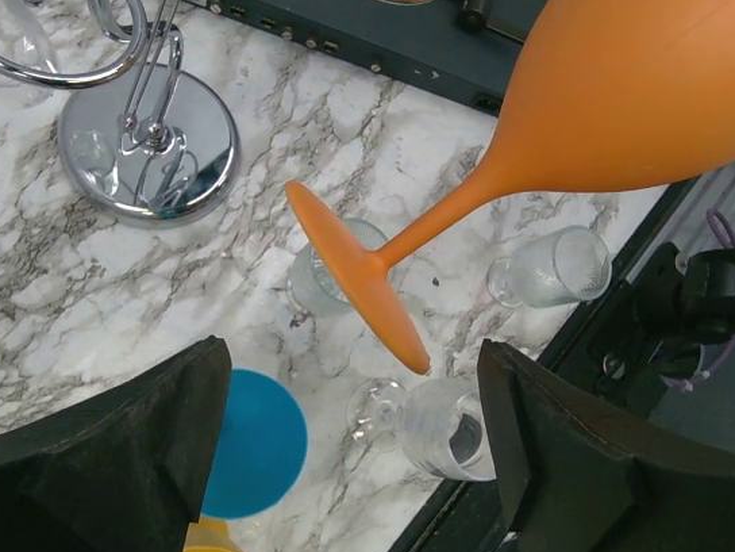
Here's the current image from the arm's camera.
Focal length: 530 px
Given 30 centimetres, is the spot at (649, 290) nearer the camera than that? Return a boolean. False
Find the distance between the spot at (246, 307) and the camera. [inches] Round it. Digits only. 19
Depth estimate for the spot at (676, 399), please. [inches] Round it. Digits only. 24
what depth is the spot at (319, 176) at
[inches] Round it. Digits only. 20
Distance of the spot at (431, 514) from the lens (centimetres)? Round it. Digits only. 50
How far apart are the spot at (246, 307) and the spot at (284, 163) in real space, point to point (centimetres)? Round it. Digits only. 14
